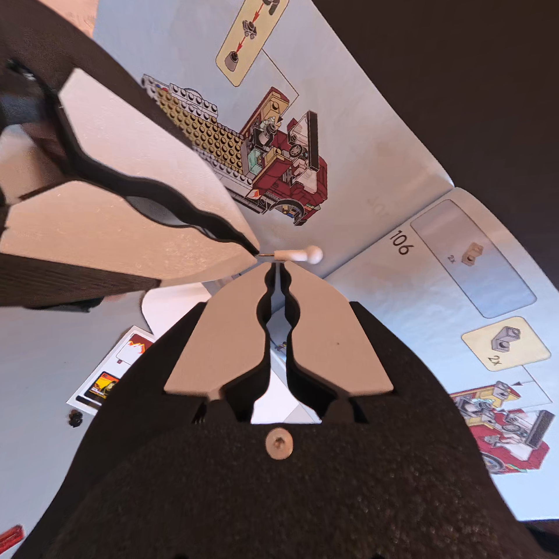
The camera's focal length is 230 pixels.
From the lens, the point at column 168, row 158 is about 9.2 centimeters away.
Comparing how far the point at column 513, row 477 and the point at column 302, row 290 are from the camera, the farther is the point at column 513, row 477.
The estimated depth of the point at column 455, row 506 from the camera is 4.1 centimeters.
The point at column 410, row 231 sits 11.0 centimeters from the camera.
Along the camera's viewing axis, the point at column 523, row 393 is 10.9 centimeters out.
